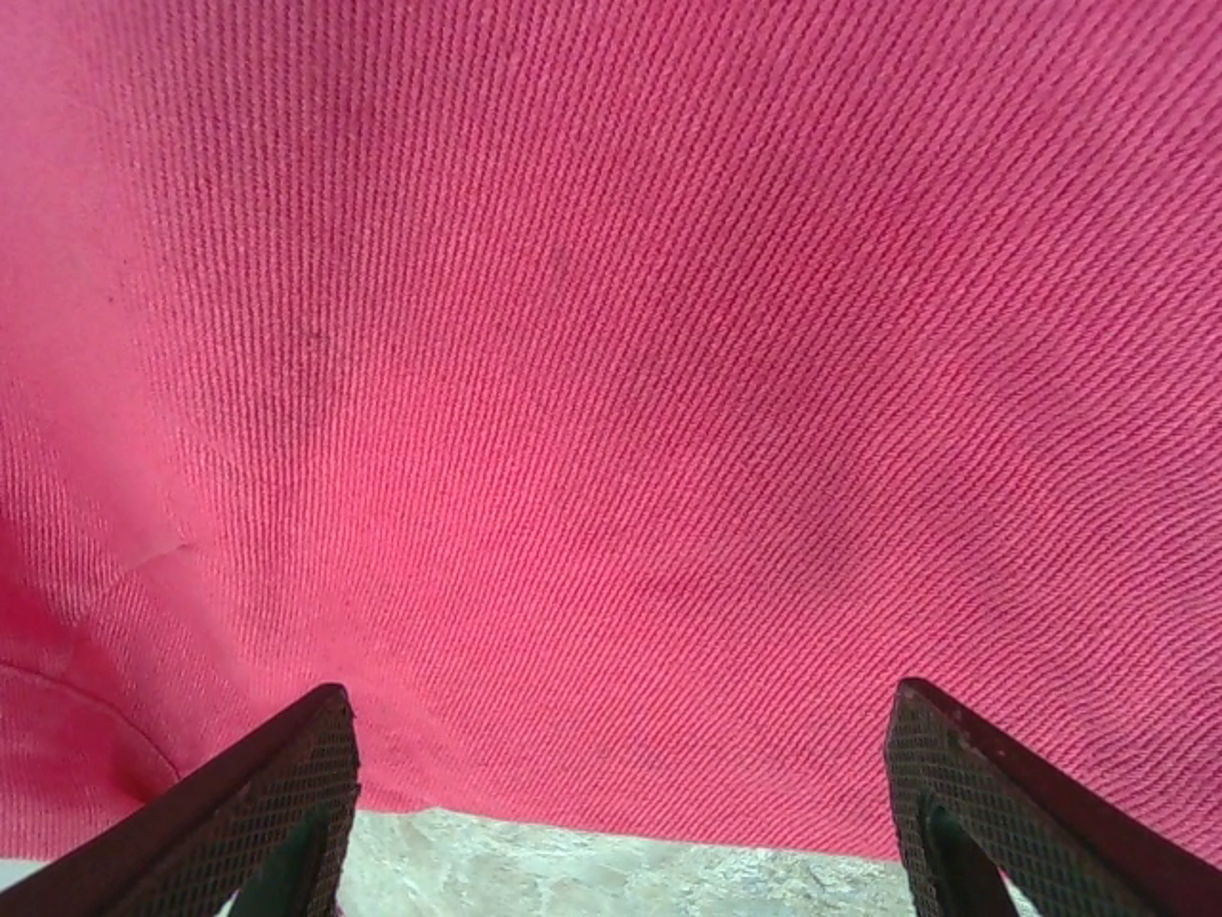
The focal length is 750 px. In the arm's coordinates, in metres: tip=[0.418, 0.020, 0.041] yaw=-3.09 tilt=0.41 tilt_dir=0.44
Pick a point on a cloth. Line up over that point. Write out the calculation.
Cloth: pixel (611, 383)
Spot straight below the gripper: (700, 547)
Error right in the picture ≈ -0.015 m
Error up in the picture ≈ 0.029 m
Picture right, in the arm's axes = (cos(yaw), sin(yaw)) = (cos(-3.09), sin(-3.09)) = (-0.999, -0.052)
Picture up, in the arm's axes = (-sin(yaw), cos(yaw)) = (0.052, -0.999)
Move = error right * picture right + error up * picture up = -0.015 * (-0.999, -0.052) + 0.029 * (0.052, -0.999) = (0.016, -0.028) m
New position = tip + move = (0.418, 0.020) + (0.016, -0.028) = (0.434, -0.008) m
Length of the move = sqrt(0.016^2 + (-0.028)^2) = 0.032 m
Lined up already (within 0.02 m)? 0.032 >= 0.02, so no
